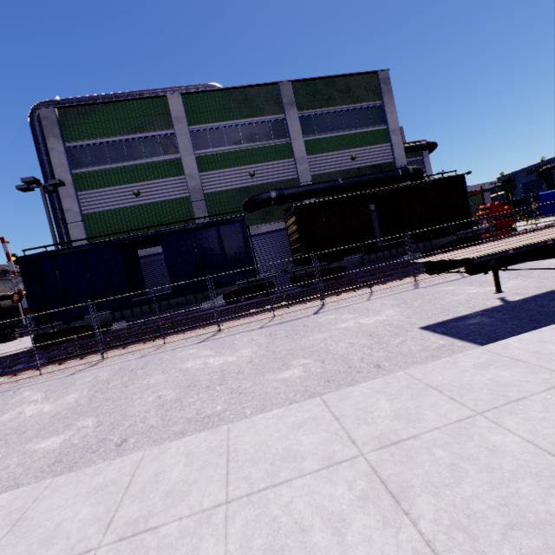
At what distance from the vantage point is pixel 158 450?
3.31 m

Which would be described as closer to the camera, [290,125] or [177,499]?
[177,499]

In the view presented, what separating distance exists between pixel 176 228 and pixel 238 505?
13.8 metres

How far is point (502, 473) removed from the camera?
2.05 m

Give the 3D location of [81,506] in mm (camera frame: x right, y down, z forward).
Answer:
(-1890, 2199, 2670)

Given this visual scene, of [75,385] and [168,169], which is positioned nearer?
[75,385]

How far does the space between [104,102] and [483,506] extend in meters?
24.8

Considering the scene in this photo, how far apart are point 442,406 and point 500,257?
16.2ft

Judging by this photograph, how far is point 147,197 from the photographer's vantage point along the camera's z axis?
752 inches

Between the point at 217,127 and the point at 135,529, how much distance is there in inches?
866

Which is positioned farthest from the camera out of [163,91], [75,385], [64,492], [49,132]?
[163,91]

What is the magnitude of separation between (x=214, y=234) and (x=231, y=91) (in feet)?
40.1

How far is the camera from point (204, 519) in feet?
7.27

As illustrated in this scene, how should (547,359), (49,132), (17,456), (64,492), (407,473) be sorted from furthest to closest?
(49,132) > (17,456) > (547,359) > (64,492) > (407,473)

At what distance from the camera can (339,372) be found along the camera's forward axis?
5.46 meters

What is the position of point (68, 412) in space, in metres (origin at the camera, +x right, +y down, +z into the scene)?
(-4.93, 3.17, 6.53)

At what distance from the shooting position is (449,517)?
1816 millimetres

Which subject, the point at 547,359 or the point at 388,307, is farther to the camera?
the point at 388,307

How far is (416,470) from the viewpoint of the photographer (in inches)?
87.9

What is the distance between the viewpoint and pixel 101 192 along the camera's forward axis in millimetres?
18609

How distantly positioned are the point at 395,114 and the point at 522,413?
24.9m

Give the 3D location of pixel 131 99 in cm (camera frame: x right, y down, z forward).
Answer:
(-986, -1202, 1872)

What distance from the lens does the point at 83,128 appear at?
18406mm
